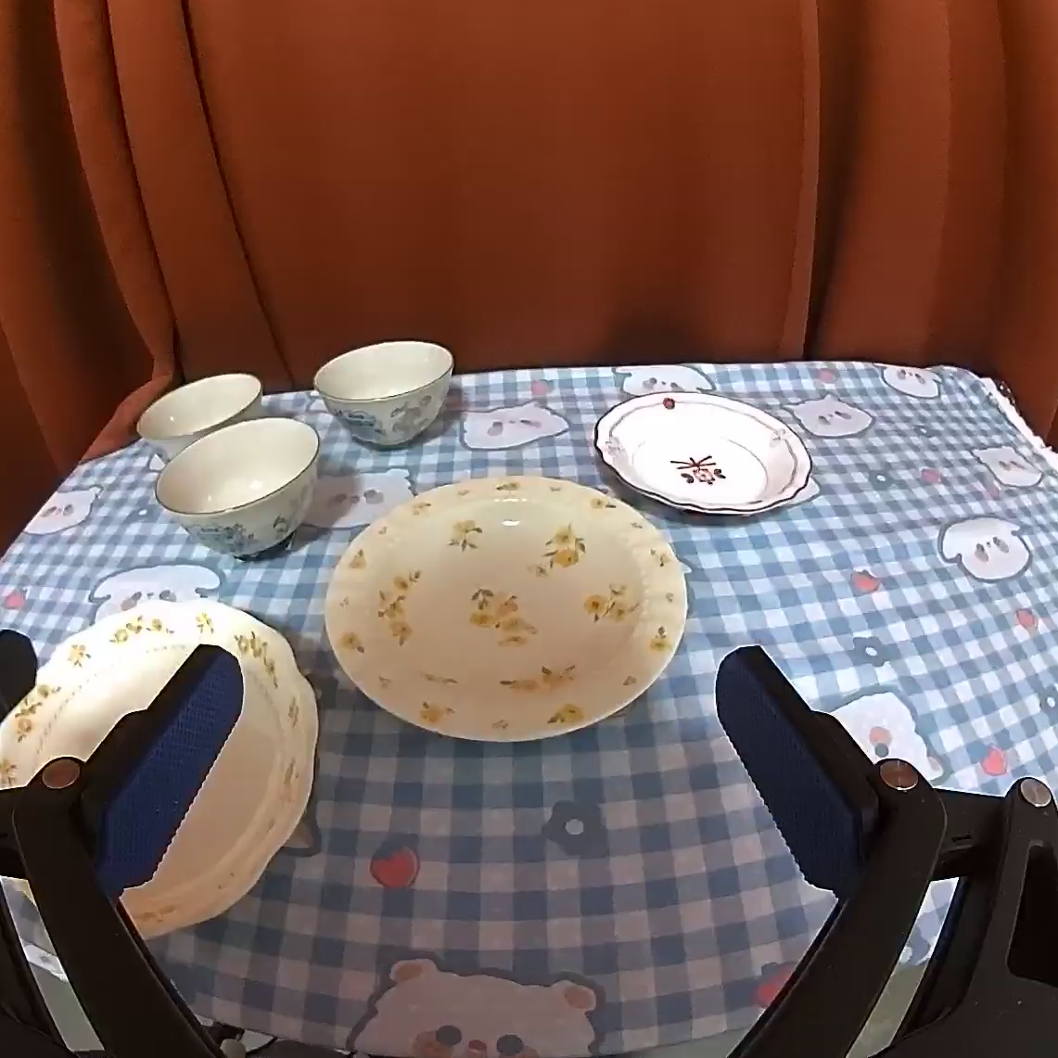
Measured across, the flowered plate at (510, 607) comes to 203 millimeters.
In this image, the depth of the flowered plate at (510, 607) is roughly 345 millimeters.
